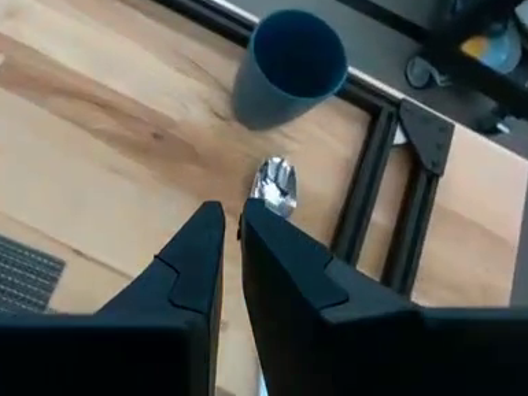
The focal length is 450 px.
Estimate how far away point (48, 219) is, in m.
0.365
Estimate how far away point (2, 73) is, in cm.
39.5
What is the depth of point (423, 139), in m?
0.437
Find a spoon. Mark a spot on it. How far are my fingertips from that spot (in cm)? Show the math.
Where the fingertips would meet: pixel (243, 225), depth ≈ 10.9 cm
Spoon: pixel (276, 187), depth ≈ 40.5 cm
Ahead = object depth − fingertip depth = 40.5 − 10.9 = 29.6 cm
Right of the fingertips ≈ 5.8 cm
Down from the fingertips ≈ 1.6 cm
Total distance = √(ahead² + right² + down²) = √(29.6² + 5.8² + 1.6²) = 30.2 cm
